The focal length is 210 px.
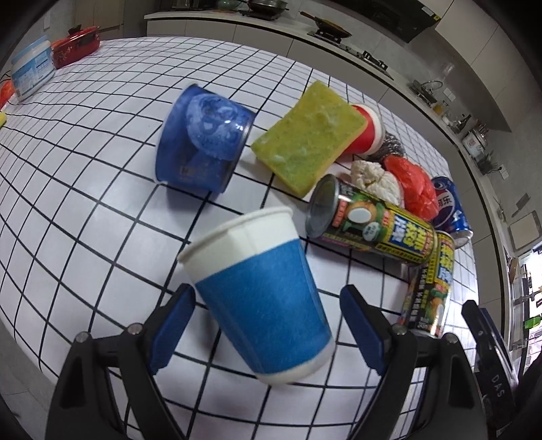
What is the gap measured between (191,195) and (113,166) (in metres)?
0.09

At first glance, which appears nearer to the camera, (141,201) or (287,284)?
(287,284)

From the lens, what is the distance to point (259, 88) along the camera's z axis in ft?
0.83

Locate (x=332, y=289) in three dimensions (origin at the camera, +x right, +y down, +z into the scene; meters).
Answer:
(0.056, 0.047, 0.156)

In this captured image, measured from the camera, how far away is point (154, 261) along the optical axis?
5.06 inches

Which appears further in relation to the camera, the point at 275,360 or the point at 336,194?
the point at 336,194

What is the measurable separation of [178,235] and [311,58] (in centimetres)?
156.0

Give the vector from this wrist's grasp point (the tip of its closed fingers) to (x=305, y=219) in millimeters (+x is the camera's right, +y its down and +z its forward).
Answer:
(36, -45, 45)

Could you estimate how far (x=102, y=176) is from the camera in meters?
0.14

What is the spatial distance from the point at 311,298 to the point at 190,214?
0.350 ft

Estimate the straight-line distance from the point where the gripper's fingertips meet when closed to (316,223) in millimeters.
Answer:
62

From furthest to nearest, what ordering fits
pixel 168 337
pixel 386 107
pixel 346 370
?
pixel 386 107, pixel 346 370, pixel 168 337

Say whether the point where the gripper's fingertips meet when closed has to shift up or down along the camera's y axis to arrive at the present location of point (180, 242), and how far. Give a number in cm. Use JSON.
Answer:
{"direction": "up", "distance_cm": 2.7}

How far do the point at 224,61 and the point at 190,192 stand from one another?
1.014ft

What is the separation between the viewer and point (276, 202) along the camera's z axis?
0.573 ft

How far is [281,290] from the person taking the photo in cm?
8.6

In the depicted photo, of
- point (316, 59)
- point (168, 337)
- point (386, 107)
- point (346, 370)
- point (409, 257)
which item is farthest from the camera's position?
point (386, 107)

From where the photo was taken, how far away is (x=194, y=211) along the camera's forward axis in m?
0.15

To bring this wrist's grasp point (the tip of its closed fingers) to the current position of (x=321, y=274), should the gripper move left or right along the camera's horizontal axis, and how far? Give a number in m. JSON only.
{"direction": "right", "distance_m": 0.047}

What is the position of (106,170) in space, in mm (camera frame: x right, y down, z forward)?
(-145, -56, 143)

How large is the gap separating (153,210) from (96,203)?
0.06 meters

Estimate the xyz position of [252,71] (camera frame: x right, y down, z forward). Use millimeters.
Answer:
(-19, -277, 279)

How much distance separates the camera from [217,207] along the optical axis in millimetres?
158

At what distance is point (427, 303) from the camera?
13.0 cm

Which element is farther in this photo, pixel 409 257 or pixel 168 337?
pixel 409 257

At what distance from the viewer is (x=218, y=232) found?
8.4 centimetres

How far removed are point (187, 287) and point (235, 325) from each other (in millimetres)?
34
